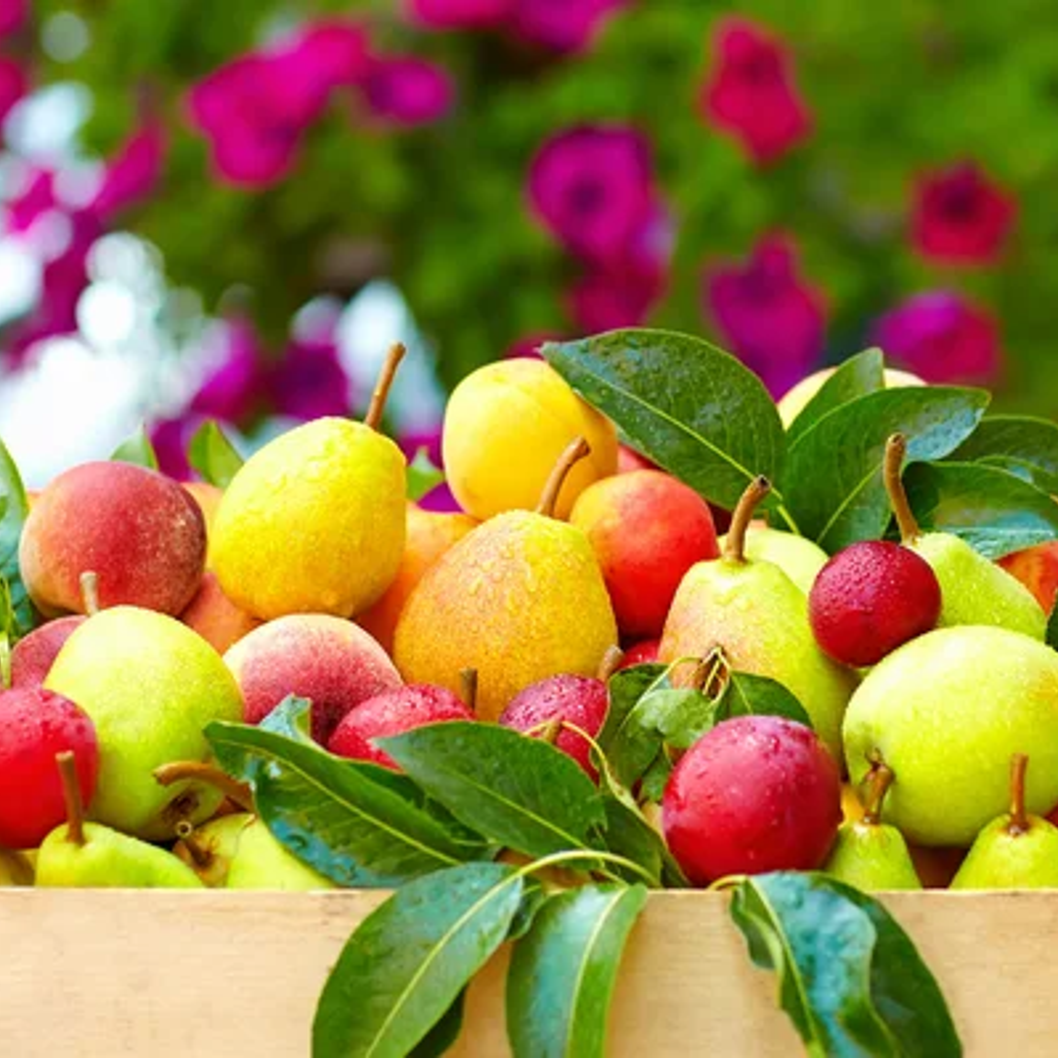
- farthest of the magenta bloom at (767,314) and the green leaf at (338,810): the magenta bloom
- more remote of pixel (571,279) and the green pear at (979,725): pixel (571,279)
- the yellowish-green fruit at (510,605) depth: 36.8 in
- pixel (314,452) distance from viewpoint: 38.1 in
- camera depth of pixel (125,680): 34.3 in
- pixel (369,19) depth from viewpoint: 65.7 in
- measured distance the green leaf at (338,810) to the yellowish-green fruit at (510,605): 4.8 in
